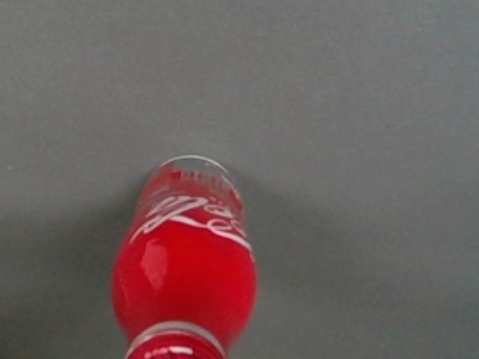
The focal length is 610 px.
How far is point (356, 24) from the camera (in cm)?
29.9
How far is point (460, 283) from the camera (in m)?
0.327
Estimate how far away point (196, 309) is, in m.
0.185
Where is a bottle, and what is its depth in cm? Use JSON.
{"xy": [182, 290], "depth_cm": 18.9}
